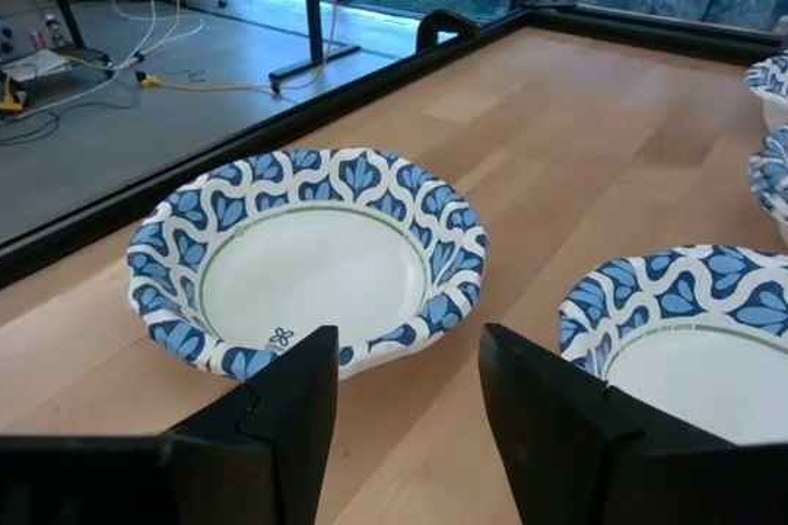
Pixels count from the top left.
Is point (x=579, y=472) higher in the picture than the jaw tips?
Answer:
no
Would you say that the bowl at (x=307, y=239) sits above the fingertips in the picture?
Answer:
yes
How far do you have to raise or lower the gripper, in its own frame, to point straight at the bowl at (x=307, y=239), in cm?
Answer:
2.8 cm down
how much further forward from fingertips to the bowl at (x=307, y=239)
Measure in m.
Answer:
0.183 m
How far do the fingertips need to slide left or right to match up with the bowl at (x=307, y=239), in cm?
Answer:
4.8 cm left
